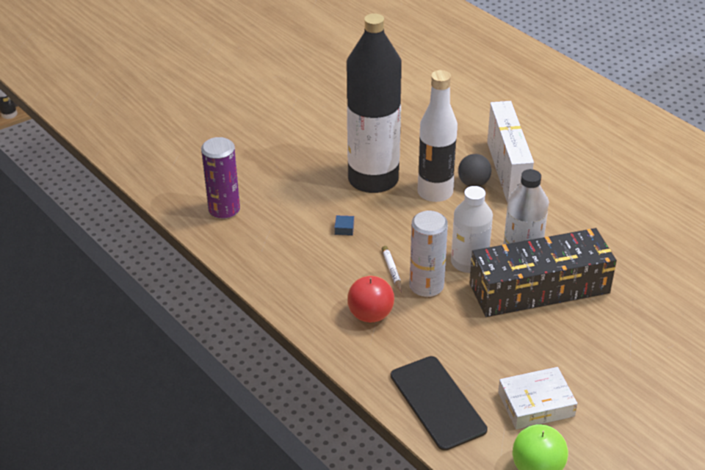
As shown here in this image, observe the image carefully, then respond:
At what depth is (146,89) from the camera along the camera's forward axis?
219.1 cm

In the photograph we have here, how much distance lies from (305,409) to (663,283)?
1.116 m

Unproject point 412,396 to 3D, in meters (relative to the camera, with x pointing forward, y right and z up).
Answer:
(1.610, 0.083, -0.225)

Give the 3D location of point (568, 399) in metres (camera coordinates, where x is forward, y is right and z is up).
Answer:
(1.579, 0.294, -0.223)

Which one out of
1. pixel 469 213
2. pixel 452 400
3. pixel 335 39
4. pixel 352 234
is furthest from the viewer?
pixel 335 39

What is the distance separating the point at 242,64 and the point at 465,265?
70.9cm

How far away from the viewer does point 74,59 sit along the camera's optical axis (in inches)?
89.38

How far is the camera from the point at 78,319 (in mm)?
1504

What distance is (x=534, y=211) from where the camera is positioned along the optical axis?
173.8 cm

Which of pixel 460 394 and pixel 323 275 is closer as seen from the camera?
pixel 460 394

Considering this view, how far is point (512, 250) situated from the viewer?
5.714 ft

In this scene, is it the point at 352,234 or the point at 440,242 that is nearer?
the point at 440,242

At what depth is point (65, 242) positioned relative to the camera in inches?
55.11

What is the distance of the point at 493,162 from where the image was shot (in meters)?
2.016

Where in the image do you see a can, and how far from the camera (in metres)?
(428, 253), 1.704 metres

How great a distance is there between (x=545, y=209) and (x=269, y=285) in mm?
436

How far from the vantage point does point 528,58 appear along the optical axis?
226.1 cm

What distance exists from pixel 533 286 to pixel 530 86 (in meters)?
0.597
